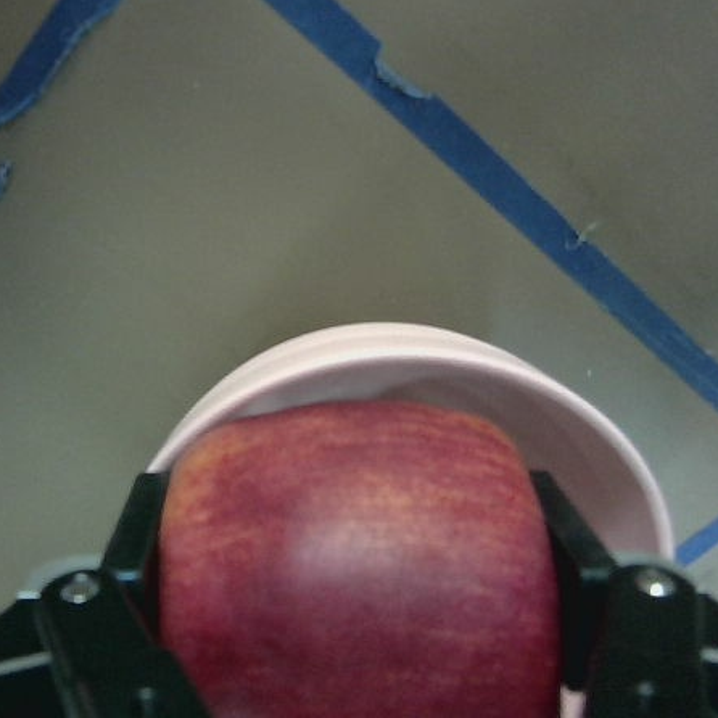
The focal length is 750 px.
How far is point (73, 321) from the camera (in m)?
0.187
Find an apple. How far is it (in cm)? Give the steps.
Position in the image: (358, 561)
Opposite edges: (160, 559), (551, 559)
Size in pixels = 551 − 160 = 391 px
Actual size ≈ 6.4 cm
Depth = focal length × actual size / size in pixels = 750 × 6.4 / 391 = 12.3 cm
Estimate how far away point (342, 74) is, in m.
0.167
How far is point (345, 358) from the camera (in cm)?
15.6
